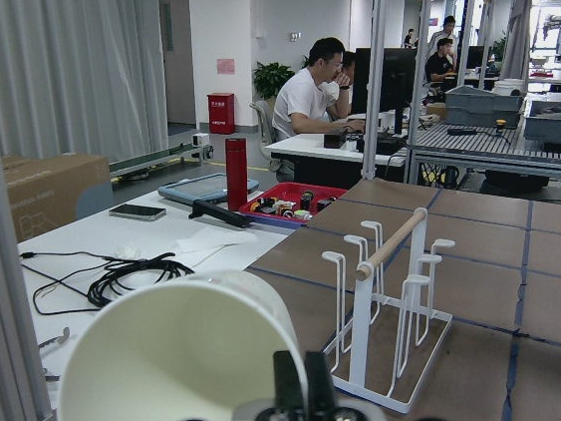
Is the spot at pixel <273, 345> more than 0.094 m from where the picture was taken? yes
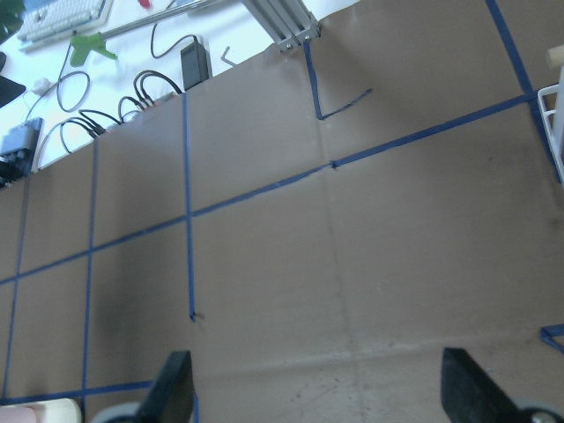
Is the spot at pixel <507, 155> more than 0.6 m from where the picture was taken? no
